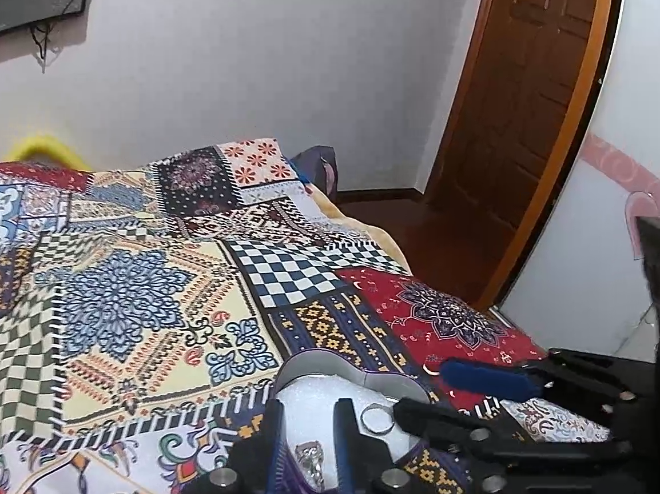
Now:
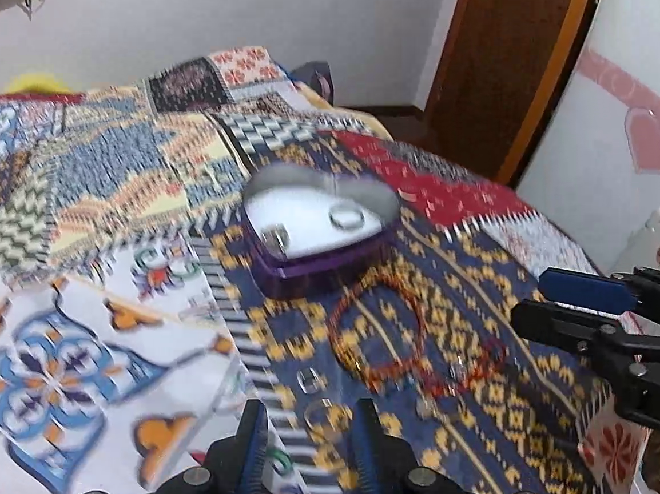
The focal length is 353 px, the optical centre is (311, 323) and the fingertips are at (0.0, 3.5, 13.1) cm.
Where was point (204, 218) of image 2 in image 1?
[228, 401]
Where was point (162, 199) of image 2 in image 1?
[181, 369]
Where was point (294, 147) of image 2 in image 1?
[316, 303]
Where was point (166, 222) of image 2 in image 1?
[188, 403]
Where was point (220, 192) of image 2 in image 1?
[243, 367]
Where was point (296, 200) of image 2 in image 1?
[325, 394]
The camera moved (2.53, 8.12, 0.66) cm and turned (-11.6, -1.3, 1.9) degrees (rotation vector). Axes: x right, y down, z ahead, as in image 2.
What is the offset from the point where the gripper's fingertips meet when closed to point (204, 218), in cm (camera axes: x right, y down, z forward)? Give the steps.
In image 1: (228, 401)
Lens distortion: too large to triangulate
Depth by eye ~ 23.4 cm
Right of the camera ~ -7.6 cm
Down from the camera ~ -7.4 cm
From the fingertips = (right, down, depth) - fingertips = (-7.6, -7.4, 23.4) - (0.0, 3.5, 13.1) = (-7.6, -10.9, 10.3) cm
Is that point where the fingertips would close? no
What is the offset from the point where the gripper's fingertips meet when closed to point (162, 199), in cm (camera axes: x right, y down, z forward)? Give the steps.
In image 1: (181, 369)
Lens distortion: too large to triangulate
Depth by eye ~ 23.9 cm
Right of the camera ~ -11.4 cm
Down from the camera ~ -9.4 cm
From the fingertips = (right, down, depth) - fingertips = (-11.4, -9.4, 23.9) - (0.0, 3.5, 13.1) = (-11.4, -12.9, 10.8) cm
Is that point where the fingertips would close? no
